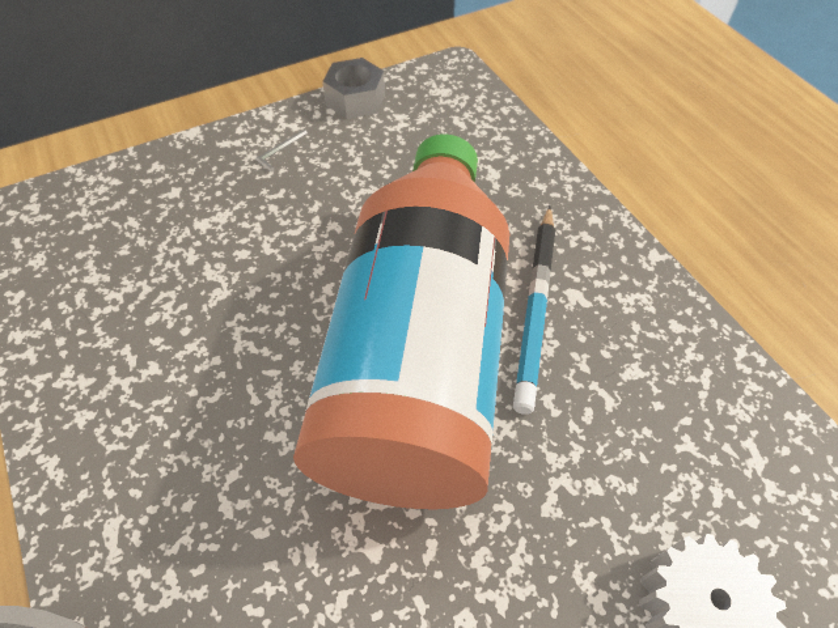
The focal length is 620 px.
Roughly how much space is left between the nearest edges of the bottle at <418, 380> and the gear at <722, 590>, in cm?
Approximately 6.3 cm.
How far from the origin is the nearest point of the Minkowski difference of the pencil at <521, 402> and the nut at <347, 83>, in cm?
Approximately 12.1 cm.
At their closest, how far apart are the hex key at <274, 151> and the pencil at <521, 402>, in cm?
Approximately 14.5 cm.
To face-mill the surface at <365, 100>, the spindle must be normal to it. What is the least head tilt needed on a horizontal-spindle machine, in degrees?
Approximately 0°.
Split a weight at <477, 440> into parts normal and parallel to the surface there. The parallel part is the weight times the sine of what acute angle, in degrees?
Approximately 56°.
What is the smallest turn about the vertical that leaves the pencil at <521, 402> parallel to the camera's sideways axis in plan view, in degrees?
Approximately 78°.
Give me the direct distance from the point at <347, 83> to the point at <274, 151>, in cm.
Approximately 6.8 cm.
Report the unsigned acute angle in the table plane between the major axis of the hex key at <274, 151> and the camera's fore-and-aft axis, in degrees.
Approximately 44°.
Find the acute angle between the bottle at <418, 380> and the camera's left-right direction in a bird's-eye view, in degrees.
Approximately 82°.
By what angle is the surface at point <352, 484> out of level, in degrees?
Approximately 90°.
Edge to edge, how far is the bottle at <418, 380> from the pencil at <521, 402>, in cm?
Approximately 1.8 cm.
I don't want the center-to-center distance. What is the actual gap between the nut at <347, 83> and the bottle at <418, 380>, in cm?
Approximately 7.8 cm.
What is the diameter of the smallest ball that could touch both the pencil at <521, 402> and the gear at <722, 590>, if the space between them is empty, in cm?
Approximately 7.0 cm.
